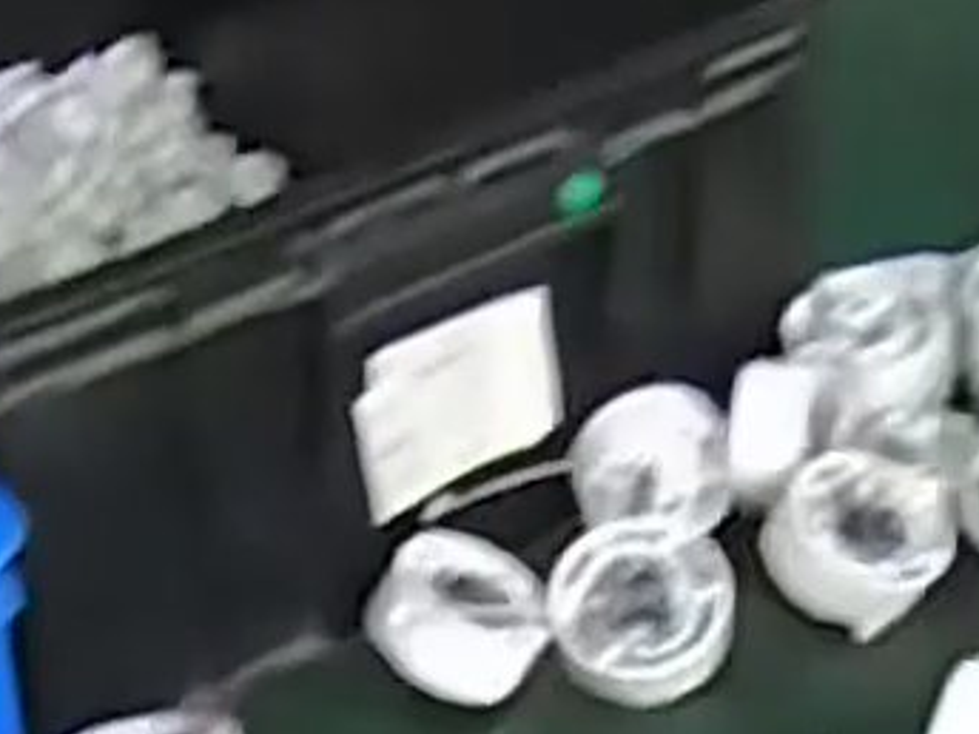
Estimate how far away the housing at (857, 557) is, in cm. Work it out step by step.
Endpoints: (757, 542), (957, 542)
True size ≈ 6.8 cm
Size in the image = 957 - 757 = 200 px
Focal length ≈ 1950 px
Depth = focal length · true size / size in the image = 1950 · 6.8 / 200 = 66.3 cm
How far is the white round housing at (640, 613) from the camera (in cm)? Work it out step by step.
Endpoints: (642, 516), (642, 710)
True size ≈ 6.4 cm
Size in the image = 710 - 516 = 194 px
Depth = focal length · true size / size in the image = 1950 · 6.4 / 194 = 64.3 cm
